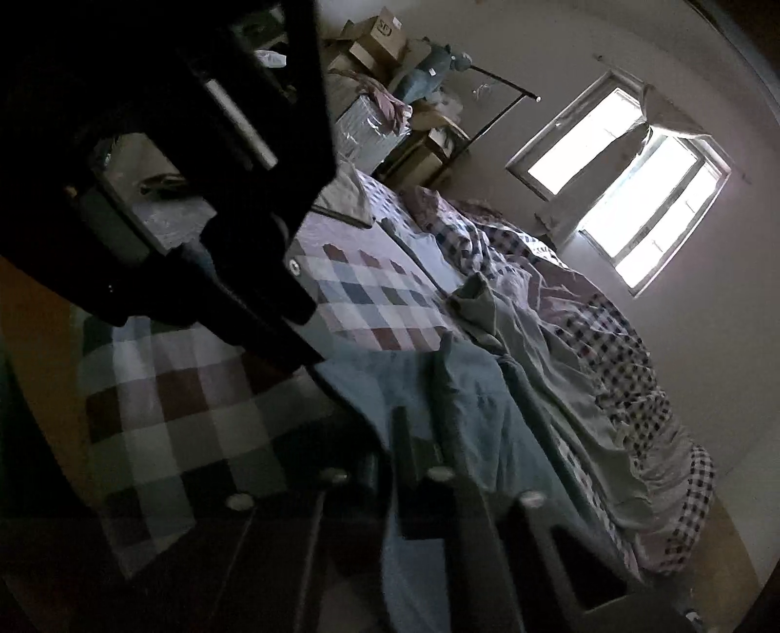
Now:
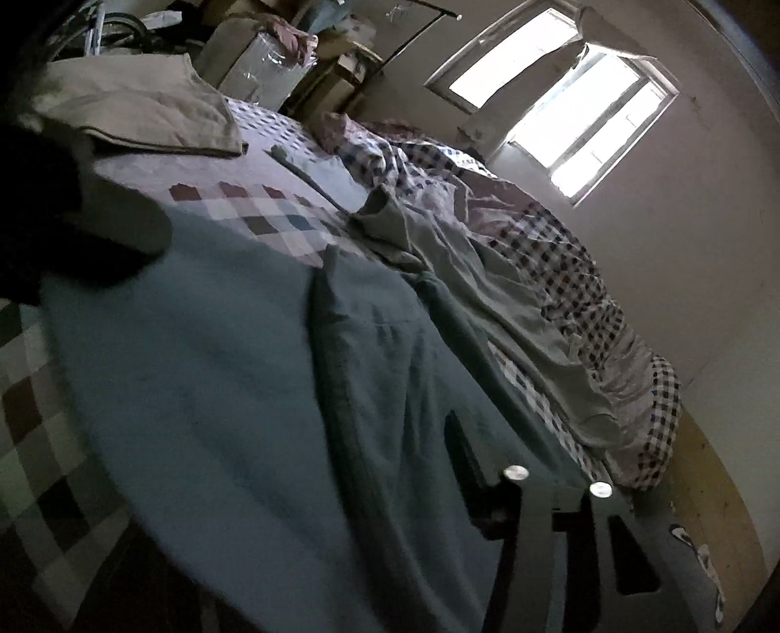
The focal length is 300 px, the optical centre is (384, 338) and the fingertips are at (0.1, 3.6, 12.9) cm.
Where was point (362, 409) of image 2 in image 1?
[470, 453]
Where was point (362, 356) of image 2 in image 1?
[468, 417]
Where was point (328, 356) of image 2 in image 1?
[445, 414]
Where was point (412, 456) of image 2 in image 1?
[502, 490]
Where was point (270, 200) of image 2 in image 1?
[397, 274]
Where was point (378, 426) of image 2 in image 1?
[481, 465]
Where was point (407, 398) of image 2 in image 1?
[500, 449]
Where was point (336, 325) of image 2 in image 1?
[450, 395]
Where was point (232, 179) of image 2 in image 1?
[367, 249]
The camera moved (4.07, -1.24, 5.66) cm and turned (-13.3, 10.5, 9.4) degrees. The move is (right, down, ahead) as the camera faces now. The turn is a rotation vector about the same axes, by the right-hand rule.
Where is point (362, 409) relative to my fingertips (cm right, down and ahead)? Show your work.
In image 1: (470, 453)
Lens distortion: too large to triangulate
Depth by eye ≈ 13.3 cm
Right of the camera = (x - centre x) · depth / focal length = (362 - 384) · 13.3 / 300 = -1.0 cm
Down from the camera = (y - centre y) · depth / focal length = (409 - 338) · 13.3 / 300 = 3.1 cm
Offset = (right, down, depth) - fingertips = (-1.0, 3.1, 13.3) - (0.1, 3.6, 12.9) = (-1.1, -0.5, 0.4) cm
Would closing now pinch that exact spot? yes
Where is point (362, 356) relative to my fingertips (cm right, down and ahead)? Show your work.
In image 1: (468, 417)
Lens distortion: too large to triangulate
Depth by eye ≈ 15.4 cm
Right of the camera = (x - centre x) · depth / focal length = (362 - 384) · 15.4 / 300 = -1.1 cm
Down from the camera = (y - centre y) · depth / focal length = (356 - 338) · 15.4 / 300 = 0.9 cm
Offset = (right, down, depth) - fingertips = (-1.1, 0.9, 15.4) - (0.1, 3.6, 12.9) = (-1.2, -2.7, 2.5) cm
Would closing now pinch that exact spot? no
